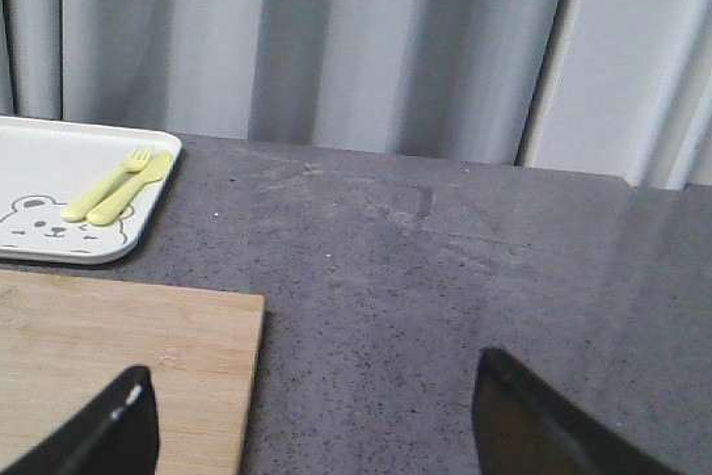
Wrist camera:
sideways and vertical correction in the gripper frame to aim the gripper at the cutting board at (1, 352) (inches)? 7.4 in left, 5.3 in down
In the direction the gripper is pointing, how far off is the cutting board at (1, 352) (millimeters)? 238 mm
